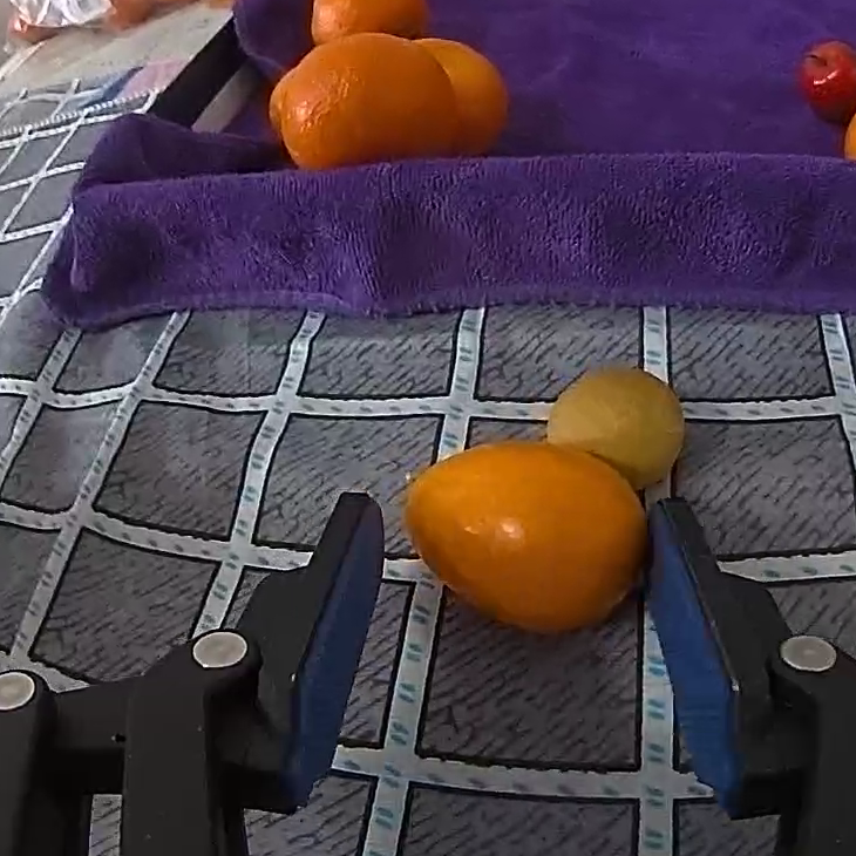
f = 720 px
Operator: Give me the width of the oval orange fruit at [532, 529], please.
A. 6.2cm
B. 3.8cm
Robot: B.
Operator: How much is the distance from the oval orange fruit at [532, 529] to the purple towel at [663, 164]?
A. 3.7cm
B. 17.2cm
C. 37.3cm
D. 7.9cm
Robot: D.
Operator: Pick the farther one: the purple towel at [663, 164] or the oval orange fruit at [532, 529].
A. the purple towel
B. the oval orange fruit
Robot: A.
